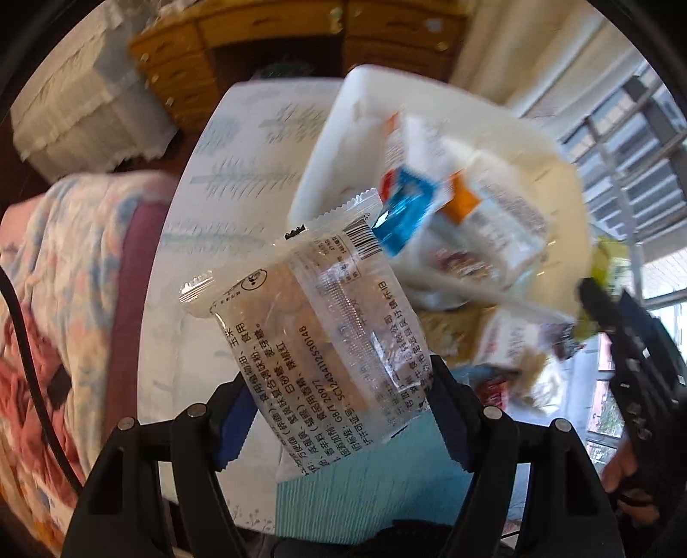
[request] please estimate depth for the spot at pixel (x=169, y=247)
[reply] Approximately 11.2 inches.
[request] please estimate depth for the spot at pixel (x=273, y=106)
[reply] Approximately 12.7 inches.
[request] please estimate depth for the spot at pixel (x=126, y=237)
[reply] Approximately 16.3 inches.
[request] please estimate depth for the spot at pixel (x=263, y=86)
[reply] Approximately 13.2 inches.
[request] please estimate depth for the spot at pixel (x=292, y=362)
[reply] Approximately 3.6 inches.
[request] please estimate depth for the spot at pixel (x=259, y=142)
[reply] Approximately 12.2 inches.
